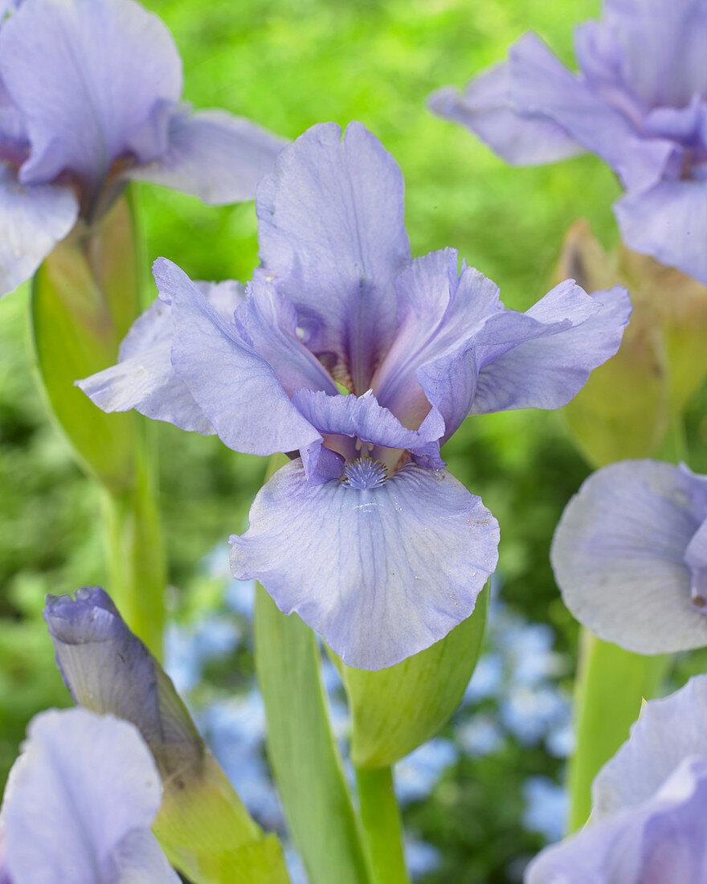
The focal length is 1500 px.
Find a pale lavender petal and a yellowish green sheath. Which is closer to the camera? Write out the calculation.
Pale lavender petal: at (336, 245), depth ≈ 24.3 cm
Yellowish green sheath: at (95, 436), depth ≈ 32.9 cm
Depths: 24.3 < 32.9
Closer to the camera: pale lavender petal
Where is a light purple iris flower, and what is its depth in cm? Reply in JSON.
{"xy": [394, 401], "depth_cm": 24.8}
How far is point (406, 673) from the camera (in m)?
0.249
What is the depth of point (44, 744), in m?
0.199
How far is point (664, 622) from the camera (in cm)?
26.3
